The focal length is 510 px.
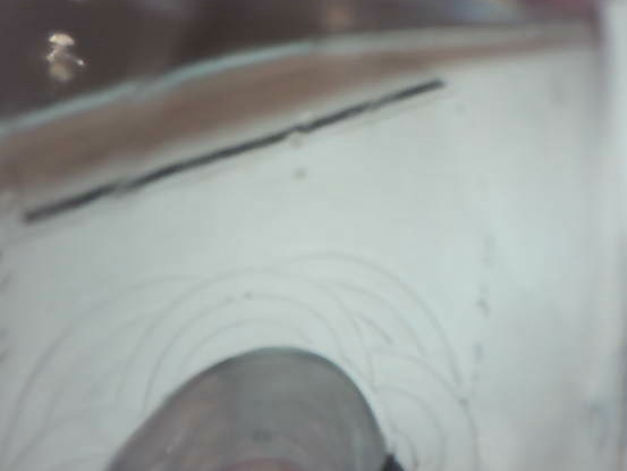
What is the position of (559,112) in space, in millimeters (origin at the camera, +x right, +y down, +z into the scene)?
(200, -100, 420)

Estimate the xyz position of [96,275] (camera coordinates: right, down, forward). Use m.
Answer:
(-0.133, 0.024, 0.318)

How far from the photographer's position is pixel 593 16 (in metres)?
0.541

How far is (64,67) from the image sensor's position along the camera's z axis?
16.94 inches

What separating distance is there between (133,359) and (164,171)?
160mm

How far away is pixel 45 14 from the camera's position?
1.309 feet

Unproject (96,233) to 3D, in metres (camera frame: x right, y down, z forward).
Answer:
(-0.144, -0.001, 0.345)

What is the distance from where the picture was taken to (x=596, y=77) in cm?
45.4

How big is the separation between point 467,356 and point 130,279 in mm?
200

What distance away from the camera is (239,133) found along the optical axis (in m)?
0.421

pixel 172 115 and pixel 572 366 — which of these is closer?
pixel 572 366

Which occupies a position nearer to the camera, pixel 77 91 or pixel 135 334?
pixel 135 334

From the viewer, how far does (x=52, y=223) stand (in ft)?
1.159

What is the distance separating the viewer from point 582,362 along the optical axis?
26.1 centimetres

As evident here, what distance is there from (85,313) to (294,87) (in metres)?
0.270

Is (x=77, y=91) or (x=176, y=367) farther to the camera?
(x=77, y=91)

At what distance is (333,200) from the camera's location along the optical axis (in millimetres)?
357

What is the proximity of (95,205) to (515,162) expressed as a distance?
0.303 metres

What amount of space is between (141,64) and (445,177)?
0.936ft

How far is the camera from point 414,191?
1.182 ft

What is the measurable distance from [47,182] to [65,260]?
0.090m
